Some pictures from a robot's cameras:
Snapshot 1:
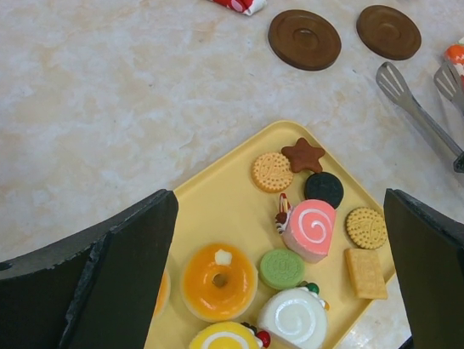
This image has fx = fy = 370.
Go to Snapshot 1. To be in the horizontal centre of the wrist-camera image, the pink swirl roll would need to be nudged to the left.
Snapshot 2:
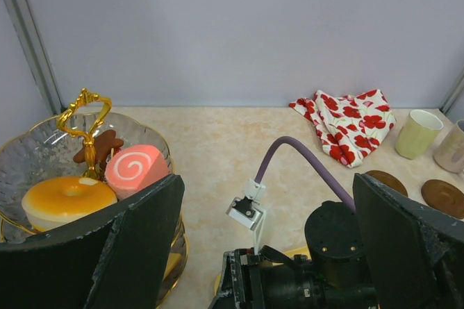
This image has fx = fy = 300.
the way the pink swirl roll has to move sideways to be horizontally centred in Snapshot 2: right.
